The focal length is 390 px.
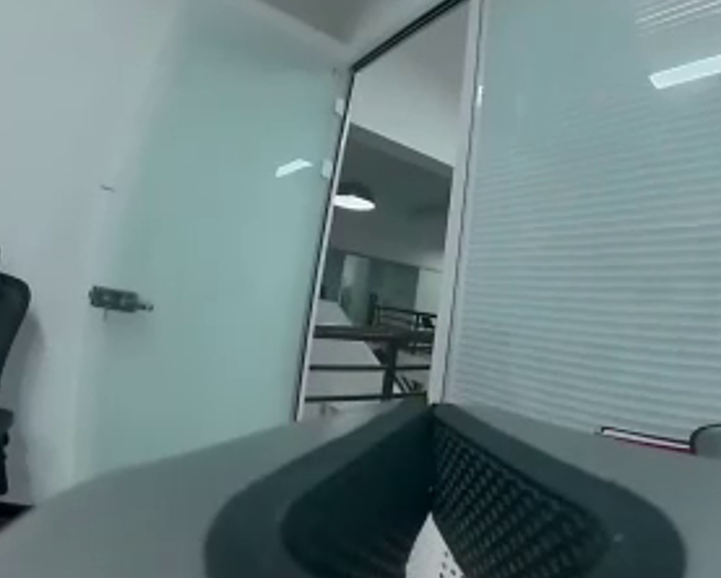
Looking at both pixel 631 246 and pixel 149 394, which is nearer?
pixel 631 246

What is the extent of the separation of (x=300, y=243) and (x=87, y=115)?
3.518 feet

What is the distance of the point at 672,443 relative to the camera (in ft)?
1.702

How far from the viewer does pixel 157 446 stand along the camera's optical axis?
160.8 centimetres

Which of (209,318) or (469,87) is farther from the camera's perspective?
(209,318)

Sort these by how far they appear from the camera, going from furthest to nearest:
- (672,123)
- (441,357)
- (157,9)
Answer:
(157,9), (441,357), (672,123)

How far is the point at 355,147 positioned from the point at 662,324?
2.242 m

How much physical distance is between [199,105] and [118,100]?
34.1 cm

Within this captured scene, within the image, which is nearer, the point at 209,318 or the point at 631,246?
the point at 631,246

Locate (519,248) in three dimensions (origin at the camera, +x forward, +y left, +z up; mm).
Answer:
(916, -390, 93)

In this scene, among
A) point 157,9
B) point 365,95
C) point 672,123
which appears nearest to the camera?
point 672,123

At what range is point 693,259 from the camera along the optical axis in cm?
57.5

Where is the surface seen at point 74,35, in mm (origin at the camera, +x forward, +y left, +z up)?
(1277, 1244, 977)

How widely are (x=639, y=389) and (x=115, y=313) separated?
1.723 meters

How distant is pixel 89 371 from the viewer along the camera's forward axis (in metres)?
1.466

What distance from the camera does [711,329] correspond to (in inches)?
21.35

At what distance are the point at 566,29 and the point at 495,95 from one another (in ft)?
0.923

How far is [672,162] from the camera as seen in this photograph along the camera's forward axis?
1.992 ft

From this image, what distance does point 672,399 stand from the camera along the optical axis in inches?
23.27

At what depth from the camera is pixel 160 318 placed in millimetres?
1589

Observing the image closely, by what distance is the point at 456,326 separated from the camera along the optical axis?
1063 mm

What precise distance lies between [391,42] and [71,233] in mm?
1627

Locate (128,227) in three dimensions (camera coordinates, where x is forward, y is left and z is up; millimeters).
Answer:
(1502, 938, 216)
